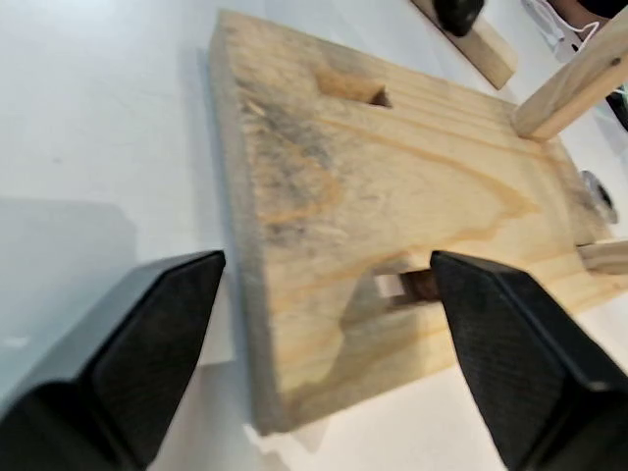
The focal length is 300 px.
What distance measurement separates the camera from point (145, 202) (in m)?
0.102

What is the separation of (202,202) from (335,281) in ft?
0.192

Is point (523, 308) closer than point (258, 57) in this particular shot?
Yes

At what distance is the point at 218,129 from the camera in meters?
0.125

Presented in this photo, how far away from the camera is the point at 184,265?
7.6cm

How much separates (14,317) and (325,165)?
0.330 ft

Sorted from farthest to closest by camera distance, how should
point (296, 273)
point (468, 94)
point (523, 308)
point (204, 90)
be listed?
1. point (468, 94)
2. point (204, 90)
3. point (296, 273)
4. point (523, 308)

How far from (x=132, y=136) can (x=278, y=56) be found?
0.209 ft

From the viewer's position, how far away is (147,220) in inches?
3.94

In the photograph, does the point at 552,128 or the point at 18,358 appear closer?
the point at 18,358

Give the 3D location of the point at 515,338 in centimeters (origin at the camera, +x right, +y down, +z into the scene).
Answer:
(4.0, 1.8, 6.1)

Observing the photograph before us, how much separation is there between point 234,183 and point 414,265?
0.072 meters

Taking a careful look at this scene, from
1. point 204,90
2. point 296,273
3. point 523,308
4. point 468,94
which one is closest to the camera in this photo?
point 523,308

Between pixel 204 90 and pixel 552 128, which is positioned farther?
pixel 552 128

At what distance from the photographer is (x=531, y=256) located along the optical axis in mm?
150

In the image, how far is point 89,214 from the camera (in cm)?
9.3

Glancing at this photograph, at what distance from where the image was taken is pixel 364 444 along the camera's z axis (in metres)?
0.108

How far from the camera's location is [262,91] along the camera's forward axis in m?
0.109

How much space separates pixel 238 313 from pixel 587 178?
14.02 inches

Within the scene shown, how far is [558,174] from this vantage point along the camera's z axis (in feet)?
0.693

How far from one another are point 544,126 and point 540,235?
0.087m

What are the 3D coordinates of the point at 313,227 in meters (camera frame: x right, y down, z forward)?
(-0.001, -0.008, 0.098)

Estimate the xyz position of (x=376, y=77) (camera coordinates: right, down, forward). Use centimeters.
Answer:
(2.9, -8.5, 14.7)
